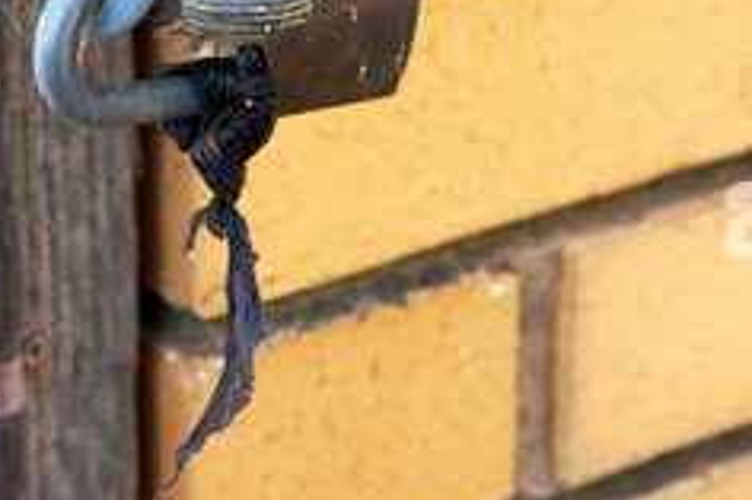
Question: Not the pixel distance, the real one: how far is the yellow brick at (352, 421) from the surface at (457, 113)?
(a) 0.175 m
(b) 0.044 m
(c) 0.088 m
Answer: (c)

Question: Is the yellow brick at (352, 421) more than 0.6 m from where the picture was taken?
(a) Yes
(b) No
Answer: (a)

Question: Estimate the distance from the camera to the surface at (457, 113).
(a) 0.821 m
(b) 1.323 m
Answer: (a)

